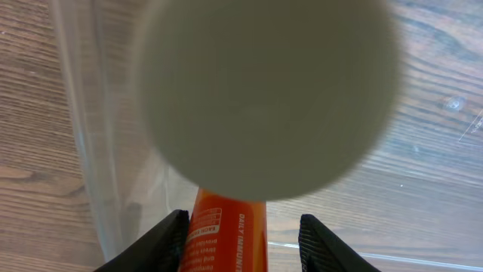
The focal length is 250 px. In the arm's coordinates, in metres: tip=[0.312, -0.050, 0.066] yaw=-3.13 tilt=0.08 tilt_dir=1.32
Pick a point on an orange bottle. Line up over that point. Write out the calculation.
Orange bottle: at (226, 234)
Spot straight below the gripper: (244, 131)
Gap right in the image ≈ -0.004 m
Gap up in the image ≈ 0.013 m, ignoring height (the point only appears below the landing spot because of the viewpoint)
Image right, in the arm's axes = (cos(yaw), sin(yaw)) = (cos(-3.13), sin(-3.13)) = (-1.000, -0.012)
Image up, in the arm's axes = (-sin(yaw), cos(yaw)) = (0.012, -1.000)
Move = gap right × image right + gap up × image up = -0.004 × (-1.000, -0.012) + 0.013 × (0.012, -1.000) = (0.004, -0.013) m
Target = tip + move = (0.312, -0.050) + (0.004, -0.013) = (0.316, -0.063) m
Distance to move = √(0.004² + (-0.013)²) = 0.014 m
Lined up to begin with (within 0.02 m)? 0.014 < 0.02, so yes
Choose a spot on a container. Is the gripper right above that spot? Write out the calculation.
Container: at (91, 151)
Spot straight below the gripper: (244, 131)
Gap right in the image ≈ -0.107 m
Gap up in the image ≈ -0.020 m
Image right, in the arm's axes = (cos(yaw), sin(yaw)) = (cos(-3.13), sin(-3.13)) = (-1.000, -0.012)
Image up, in the arm's axes = (-sin(yaw), cos(yaw)) = (0.012, -1.000)
Move = gap right × image right + gap up × image up = -0.107 × (-1.000, -0.012) + (-0.020) × (0.012, -1.000) = (0.107, 0.021) m
Target = tip + move = (0.312, -0.050) + (0.107, 0.021) = (0.419, -0.029) m
Distance to move = √(0.107² + 0.021²) = 0.109 m
Lined up (within 0.02 m)? 0.109 ≥ 0.02, so no
